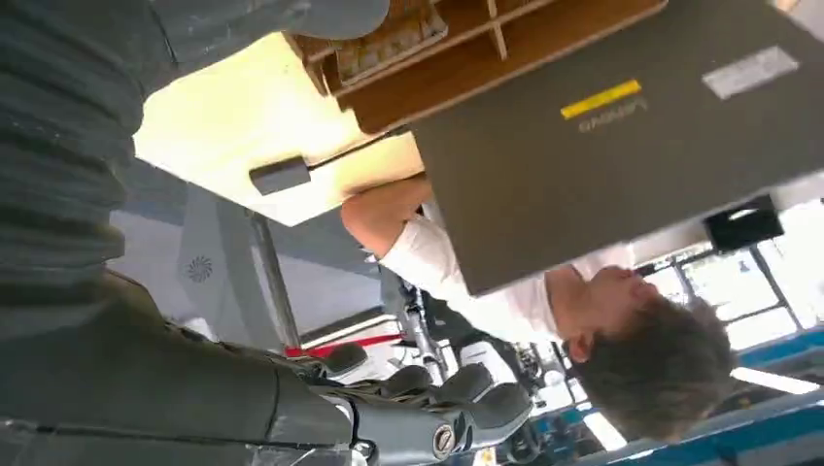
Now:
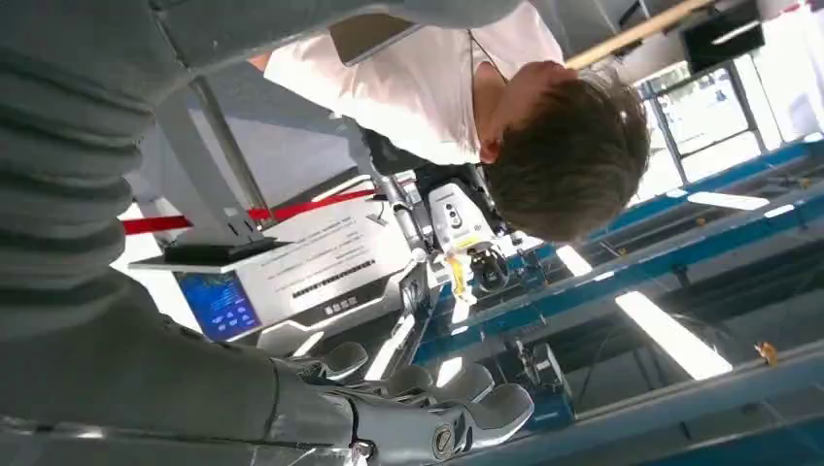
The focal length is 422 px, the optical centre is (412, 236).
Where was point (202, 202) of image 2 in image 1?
[248, 341]
